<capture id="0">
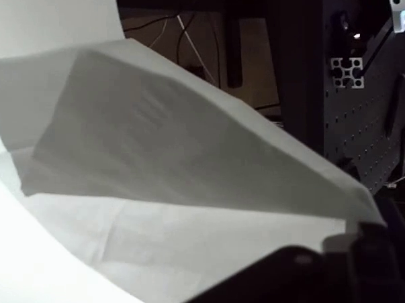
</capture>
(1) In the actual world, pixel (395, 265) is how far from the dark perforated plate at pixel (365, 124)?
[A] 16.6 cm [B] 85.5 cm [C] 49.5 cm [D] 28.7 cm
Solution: C
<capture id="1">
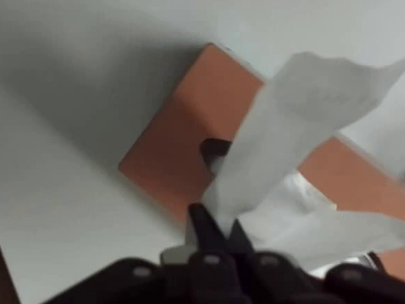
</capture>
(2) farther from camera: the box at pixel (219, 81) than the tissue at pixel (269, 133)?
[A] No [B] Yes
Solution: B
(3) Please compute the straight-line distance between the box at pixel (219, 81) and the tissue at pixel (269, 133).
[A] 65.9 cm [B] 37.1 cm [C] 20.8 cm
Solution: C
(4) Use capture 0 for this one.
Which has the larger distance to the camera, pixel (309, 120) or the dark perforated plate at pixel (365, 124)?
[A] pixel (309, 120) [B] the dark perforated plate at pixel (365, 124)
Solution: B
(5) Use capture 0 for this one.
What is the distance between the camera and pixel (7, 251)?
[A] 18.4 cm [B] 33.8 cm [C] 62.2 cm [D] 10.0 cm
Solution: B
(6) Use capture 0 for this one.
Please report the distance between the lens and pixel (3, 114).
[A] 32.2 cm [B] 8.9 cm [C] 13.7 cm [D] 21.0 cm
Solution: A
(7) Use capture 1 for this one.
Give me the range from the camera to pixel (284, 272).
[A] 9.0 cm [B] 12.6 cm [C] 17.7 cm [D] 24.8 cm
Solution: B
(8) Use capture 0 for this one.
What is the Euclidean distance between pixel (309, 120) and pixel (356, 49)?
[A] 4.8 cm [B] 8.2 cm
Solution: B
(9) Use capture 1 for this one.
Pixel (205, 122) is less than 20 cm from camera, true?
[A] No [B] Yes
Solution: A
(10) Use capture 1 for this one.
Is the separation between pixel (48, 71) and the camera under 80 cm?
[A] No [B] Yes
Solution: B
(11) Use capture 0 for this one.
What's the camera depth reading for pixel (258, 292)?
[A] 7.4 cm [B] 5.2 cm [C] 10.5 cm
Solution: C
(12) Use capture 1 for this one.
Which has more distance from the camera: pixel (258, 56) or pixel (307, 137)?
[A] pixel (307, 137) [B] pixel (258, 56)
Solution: B
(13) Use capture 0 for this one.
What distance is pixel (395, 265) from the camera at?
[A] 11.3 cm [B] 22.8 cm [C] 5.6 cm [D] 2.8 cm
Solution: A
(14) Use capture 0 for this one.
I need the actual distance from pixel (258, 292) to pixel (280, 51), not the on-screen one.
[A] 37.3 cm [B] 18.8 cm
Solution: A
